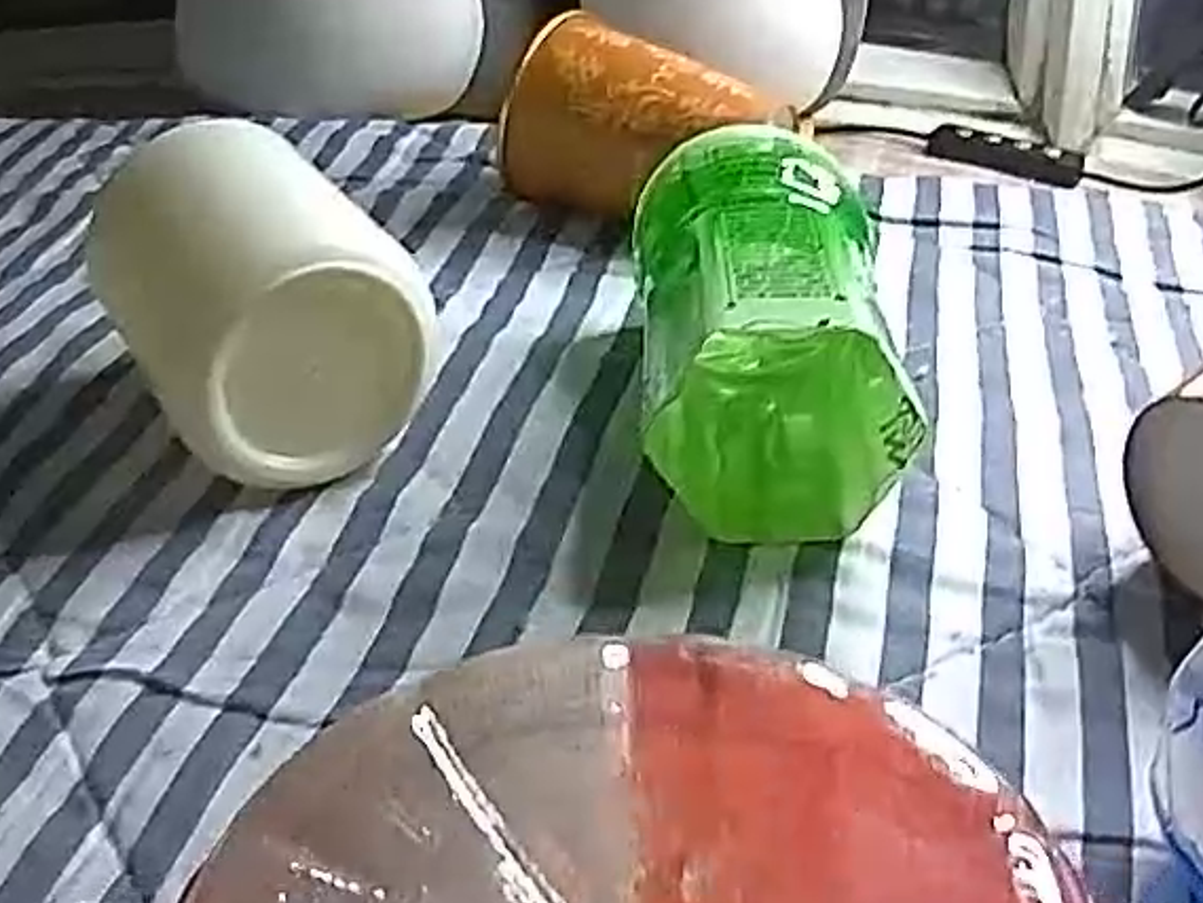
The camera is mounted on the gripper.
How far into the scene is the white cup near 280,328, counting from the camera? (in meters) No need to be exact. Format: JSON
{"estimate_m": 0.30}
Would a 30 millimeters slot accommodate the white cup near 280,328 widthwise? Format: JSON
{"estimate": false}
